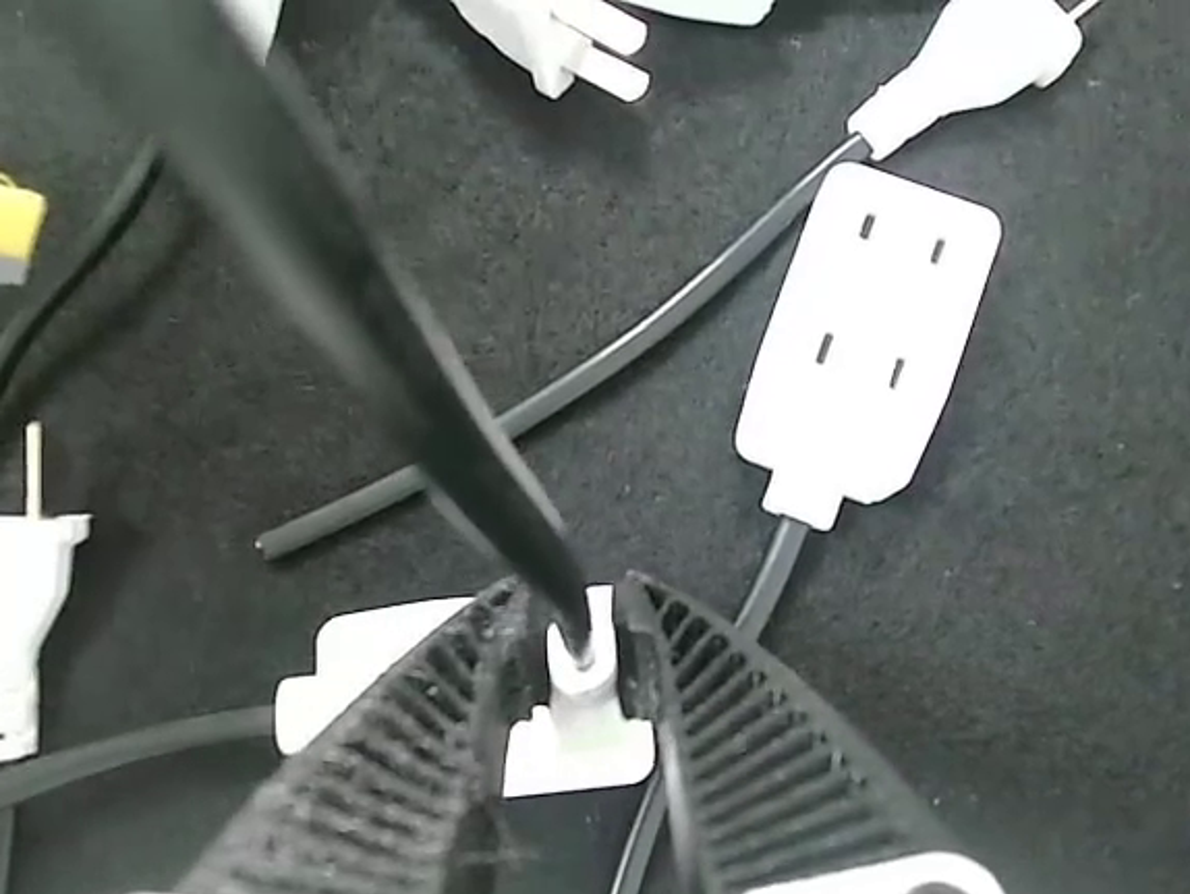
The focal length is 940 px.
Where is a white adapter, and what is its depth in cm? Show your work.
Location: (886, 278)
Edges: (801, 521), (920, 185)
Apparent size = √((920 − 801)² + (521 − 185)²) = 356 px
True size ≈ 5.6 cm
Depth = focal length × true size / apparent size = 940 × 5.6 / 356 = 14.8 cm
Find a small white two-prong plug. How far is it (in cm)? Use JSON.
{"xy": [38, 544], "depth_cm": 15.1}
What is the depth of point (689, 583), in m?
0.160
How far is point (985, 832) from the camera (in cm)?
15.7
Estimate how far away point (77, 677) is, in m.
0.155
